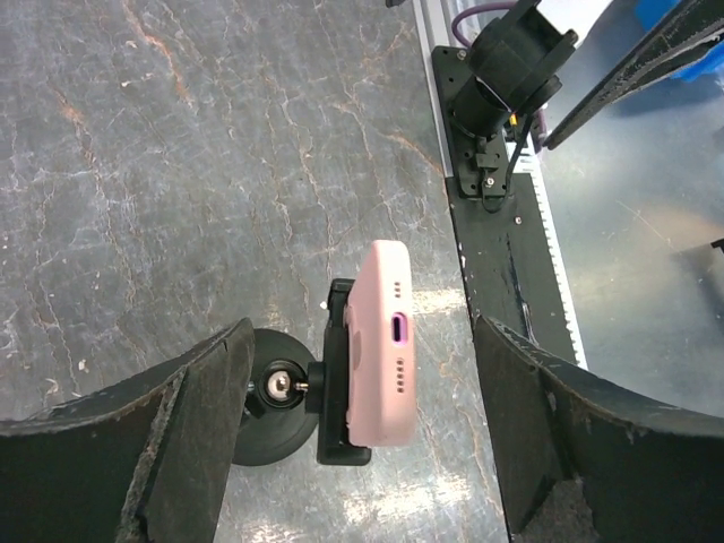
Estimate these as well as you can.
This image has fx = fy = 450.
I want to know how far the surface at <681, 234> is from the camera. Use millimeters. 572 mm from the camera.
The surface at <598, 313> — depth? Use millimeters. 502 mm.
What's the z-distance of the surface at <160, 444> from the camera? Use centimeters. 8.3 cm, roughly.
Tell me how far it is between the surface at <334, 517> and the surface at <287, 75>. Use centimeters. Looks like 43.7 cm.
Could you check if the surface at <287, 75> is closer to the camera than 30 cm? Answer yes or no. no
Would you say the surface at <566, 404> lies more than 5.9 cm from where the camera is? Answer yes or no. yes
